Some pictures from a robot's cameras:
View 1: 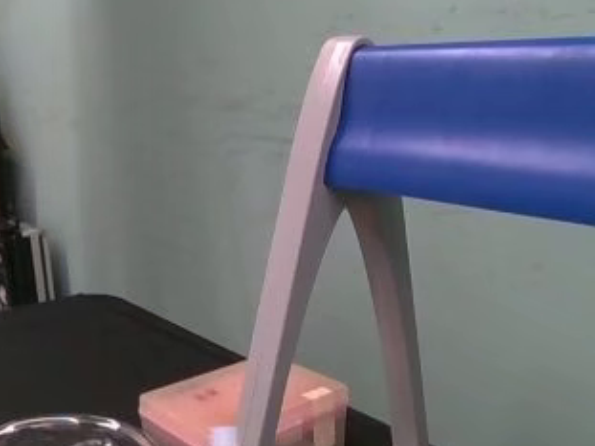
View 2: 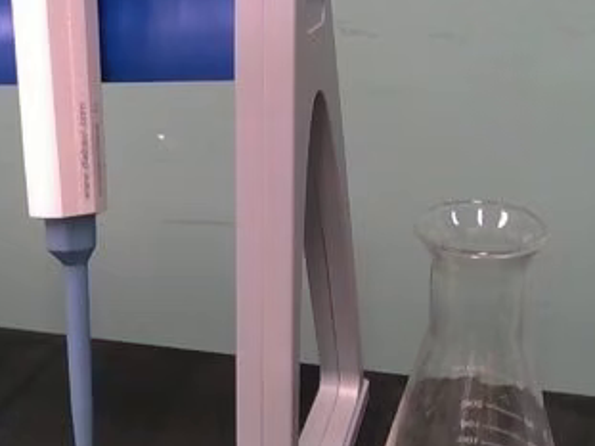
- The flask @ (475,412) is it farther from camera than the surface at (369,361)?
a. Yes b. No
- b.
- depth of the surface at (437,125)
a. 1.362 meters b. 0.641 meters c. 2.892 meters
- b.
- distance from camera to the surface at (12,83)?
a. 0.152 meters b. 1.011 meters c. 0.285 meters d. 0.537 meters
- c.
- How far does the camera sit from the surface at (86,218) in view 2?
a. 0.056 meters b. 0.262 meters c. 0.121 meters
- b.
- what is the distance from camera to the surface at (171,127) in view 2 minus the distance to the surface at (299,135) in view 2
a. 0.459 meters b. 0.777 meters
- a.
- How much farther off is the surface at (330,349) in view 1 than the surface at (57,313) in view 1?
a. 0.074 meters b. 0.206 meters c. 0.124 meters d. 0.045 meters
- b.
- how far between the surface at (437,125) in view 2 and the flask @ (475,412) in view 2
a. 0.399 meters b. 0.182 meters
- a.
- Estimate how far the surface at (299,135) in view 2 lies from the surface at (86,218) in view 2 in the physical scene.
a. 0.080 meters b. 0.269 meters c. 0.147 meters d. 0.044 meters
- a.
